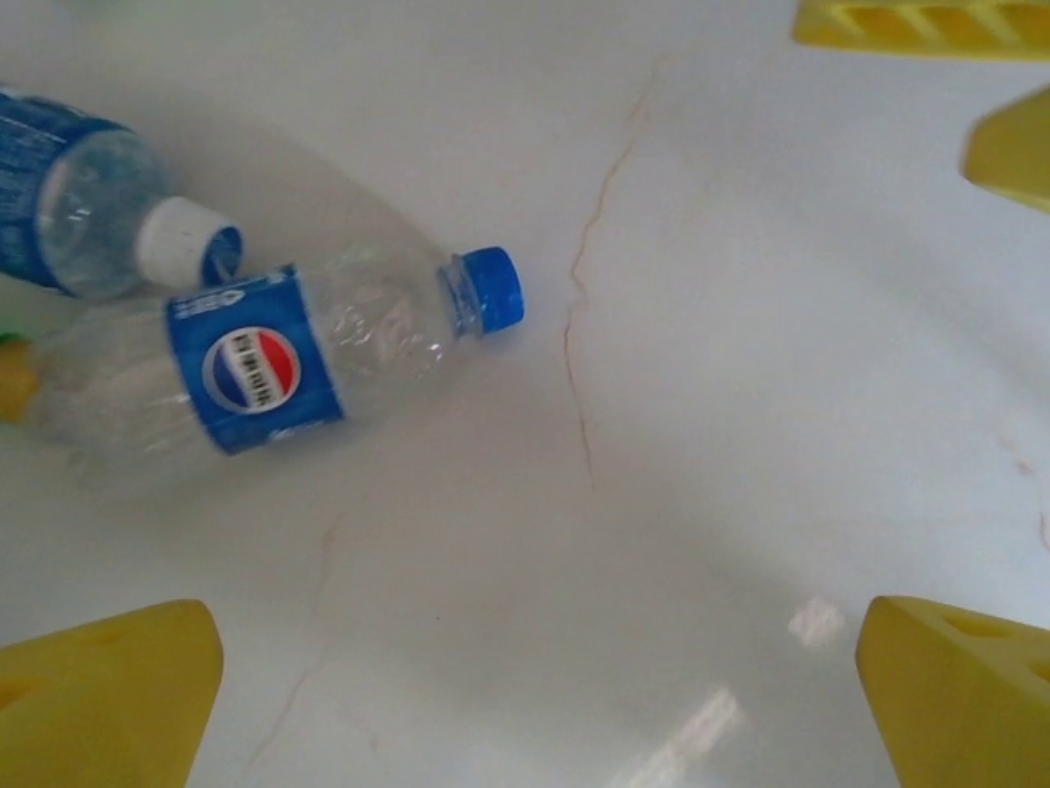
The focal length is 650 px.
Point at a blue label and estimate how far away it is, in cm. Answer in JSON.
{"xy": [246, 352], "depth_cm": 19.5}
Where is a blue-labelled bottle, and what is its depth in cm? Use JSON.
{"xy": [95, 225], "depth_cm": 20.8}
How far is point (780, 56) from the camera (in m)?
0.279
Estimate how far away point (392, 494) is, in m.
0.246
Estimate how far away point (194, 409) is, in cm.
19.4
